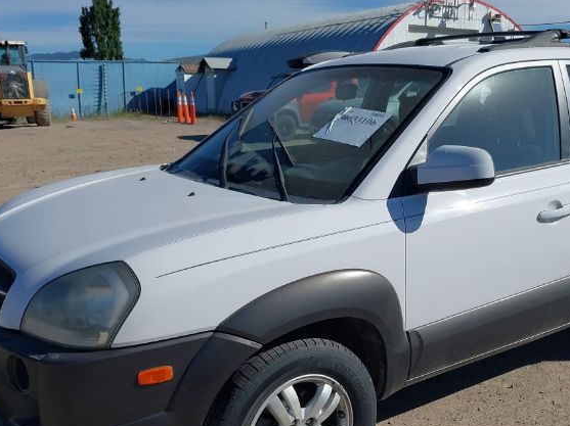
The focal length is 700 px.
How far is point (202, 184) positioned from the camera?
3363mm

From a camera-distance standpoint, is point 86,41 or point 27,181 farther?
point 86,41

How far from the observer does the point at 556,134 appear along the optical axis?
349 centimetres

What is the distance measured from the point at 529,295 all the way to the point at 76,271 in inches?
82.5

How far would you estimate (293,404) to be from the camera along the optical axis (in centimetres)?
265

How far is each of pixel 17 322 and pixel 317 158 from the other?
4.72ft

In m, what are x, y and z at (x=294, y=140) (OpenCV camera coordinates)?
(0.05, -0.36, 3.46)

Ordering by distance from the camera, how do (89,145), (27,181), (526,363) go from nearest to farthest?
(526,363) < (27,181) < (89,145)

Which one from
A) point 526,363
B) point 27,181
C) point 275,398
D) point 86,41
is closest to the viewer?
point 275,398

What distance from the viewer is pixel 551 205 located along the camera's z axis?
10.9ft

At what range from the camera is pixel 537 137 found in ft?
11.3

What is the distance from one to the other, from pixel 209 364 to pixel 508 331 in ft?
5.25

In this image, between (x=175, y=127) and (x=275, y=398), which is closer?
(x=275, y=398)

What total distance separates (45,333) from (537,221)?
2213 millimetres

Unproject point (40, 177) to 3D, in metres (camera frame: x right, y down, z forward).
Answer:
(-3.92, -0.57, 11.65)

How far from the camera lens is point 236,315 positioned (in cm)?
246

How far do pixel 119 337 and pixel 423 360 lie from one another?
136 centimetres

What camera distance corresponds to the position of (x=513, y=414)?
3564mm

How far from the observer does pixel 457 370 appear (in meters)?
4.11

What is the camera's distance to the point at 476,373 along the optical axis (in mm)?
4060

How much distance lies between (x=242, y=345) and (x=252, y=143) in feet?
4.62

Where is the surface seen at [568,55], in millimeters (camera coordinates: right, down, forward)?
(1500, -836, 3649)
